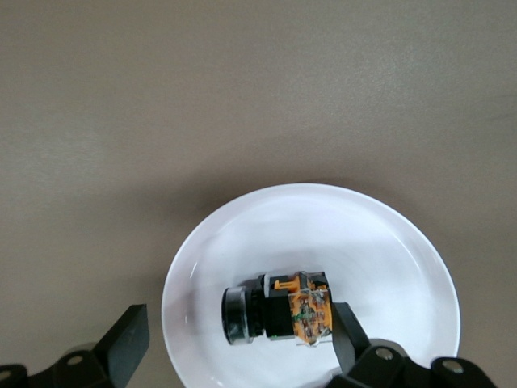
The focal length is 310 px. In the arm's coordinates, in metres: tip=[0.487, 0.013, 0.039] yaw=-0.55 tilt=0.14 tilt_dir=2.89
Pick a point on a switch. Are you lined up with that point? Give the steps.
Switch: pixel (274, 312)
Going straight down, the gripper lands at: (252, 272)
Error right in the picture ≈ 0.016 m
Error up in the picture ≈ -0.014 m
Picture right, in the arm's axes = (cos(yaw), sin(yaw)) = (cos(-0.55), sin(-0.55)) = (0.853, -0.523)
Picture up, in the arm's axes = (-sin(yaw), cos(yaw)) = (0.523, 0.853)
Move = error right × picture right + error up × picture up = 0.016 × (0.853, -0.523) + (-0.014) × (0.523, 0.853) = (0.006, -0.020) m
New position = tip + move = (0.487, 0.013) + (0.006, -0.020) = (0.493, -0.007) m
Distance to move = √(0.006² + (-0.020)²) = 0.021 m
Lined up (within 0.02 m)? 0.021 ≥ 0.02, so no
